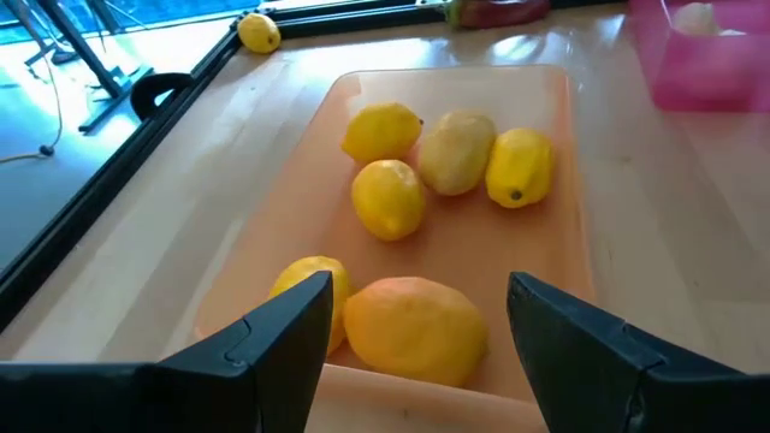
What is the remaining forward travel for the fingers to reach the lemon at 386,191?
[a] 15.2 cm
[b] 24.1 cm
a
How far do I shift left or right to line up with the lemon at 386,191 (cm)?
left 1.2 cm
